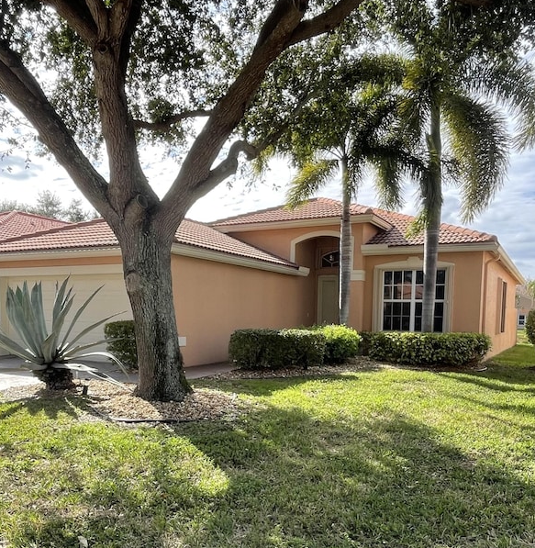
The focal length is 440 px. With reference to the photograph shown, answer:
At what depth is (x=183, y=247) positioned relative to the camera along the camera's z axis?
11.3 meters

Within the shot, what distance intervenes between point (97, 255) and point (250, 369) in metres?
5.02

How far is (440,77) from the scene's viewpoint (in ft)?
35.3

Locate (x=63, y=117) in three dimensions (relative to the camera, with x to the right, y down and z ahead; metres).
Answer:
(-4.73, -3.62, 10.22)

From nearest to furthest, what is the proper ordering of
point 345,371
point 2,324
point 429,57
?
point 429,57
point 345,371
point 2,324

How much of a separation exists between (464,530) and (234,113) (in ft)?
20.2

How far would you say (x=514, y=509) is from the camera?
3.82 meters

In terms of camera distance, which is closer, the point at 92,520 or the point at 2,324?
the point at 92,520

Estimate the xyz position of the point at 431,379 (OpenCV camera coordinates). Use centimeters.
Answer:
(389, 250, 1032)

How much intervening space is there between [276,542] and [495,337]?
1694 centimetres

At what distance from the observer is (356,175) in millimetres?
12885

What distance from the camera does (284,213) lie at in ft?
59.3

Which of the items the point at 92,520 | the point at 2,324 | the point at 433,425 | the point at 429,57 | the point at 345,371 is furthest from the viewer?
the point at 2,324

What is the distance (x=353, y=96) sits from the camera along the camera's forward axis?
12.0 m

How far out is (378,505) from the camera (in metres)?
3.85

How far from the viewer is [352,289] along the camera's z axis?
1584cm

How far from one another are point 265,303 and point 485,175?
314 inches

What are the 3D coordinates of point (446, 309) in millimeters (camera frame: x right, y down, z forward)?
(6140, 1225, 14937)

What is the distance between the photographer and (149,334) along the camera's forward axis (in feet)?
22.4

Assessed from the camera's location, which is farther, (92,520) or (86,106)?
(86,106)

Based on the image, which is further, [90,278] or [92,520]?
[90,278]

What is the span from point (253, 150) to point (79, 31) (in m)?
3.31

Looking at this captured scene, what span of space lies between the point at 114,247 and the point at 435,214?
28.6ft
